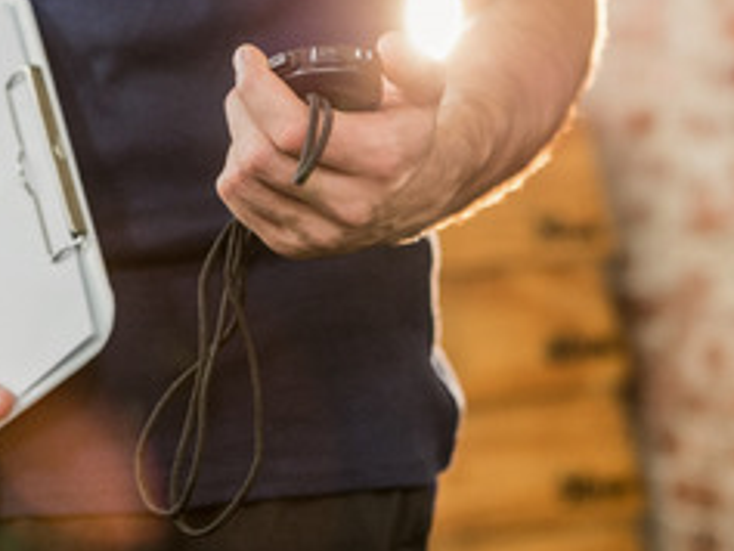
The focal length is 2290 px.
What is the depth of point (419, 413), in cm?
142.4
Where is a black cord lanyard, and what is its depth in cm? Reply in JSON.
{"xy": [233, 308], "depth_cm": 135.8}
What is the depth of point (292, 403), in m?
1.403
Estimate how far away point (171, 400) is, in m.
1.402
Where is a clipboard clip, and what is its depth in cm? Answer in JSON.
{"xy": [44, 162], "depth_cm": 136.8}
